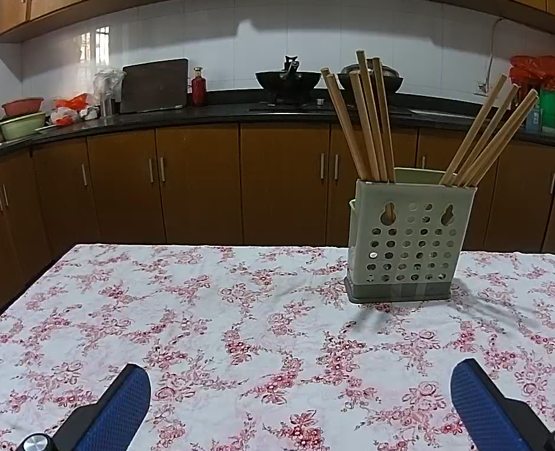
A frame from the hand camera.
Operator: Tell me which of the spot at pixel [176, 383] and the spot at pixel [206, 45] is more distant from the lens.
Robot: That's the spot at pixel [206, 45].
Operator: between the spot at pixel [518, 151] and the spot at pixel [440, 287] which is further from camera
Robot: That would be the spot at pixel [518, 151].
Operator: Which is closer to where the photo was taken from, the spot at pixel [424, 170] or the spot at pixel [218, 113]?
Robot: The spot at pixel [424, 170] is closer to the camera.
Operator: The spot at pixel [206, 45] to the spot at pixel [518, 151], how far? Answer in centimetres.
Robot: I'd say 176.5 centimetres.
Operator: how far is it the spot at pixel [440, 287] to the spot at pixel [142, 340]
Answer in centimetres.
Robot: Roughly 34.5 centimetres.
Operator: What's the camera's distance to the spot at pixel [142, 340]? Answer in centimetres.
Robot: It's roughly 34.0 centimetres from the lens.
